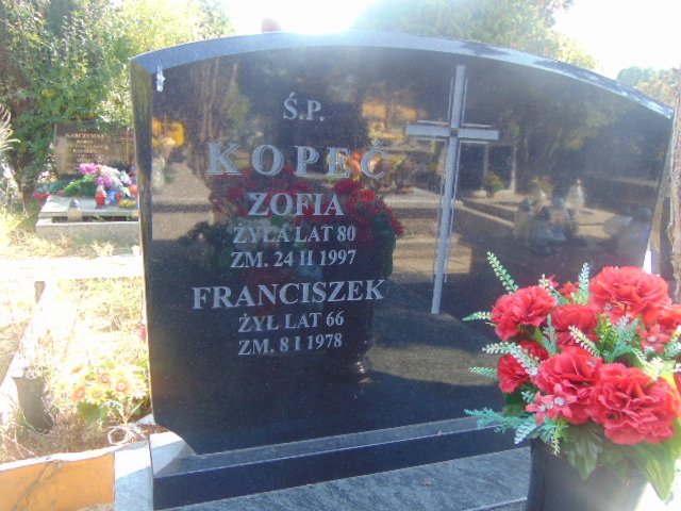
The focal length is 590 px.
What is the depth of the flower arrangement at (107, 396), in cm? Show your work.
Edge pixels: (66, 392), (149, 392)
Real size ≈ 20.7 cm
Size in the image = 149 - 66 = 83 px
Distance = focal length * real size / size in the image = 590 * 20.7 / 83 = 147.1 cm
